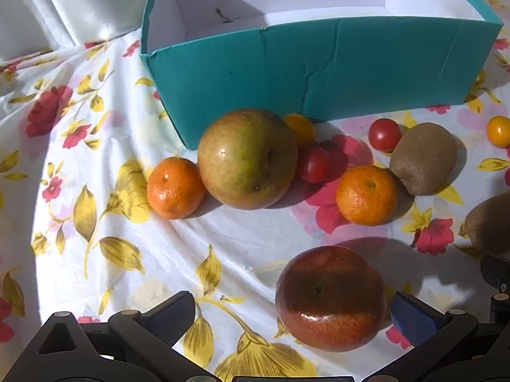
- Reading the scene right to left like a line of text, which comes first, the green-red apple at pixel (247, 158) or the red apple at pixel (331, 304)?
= the red apple
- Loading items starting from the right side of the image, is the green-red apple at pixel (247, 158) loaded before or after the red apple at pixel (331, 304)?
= after
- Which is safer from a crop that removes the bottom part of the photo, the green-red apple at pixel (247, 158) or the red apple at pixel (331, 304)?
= the green-red apple
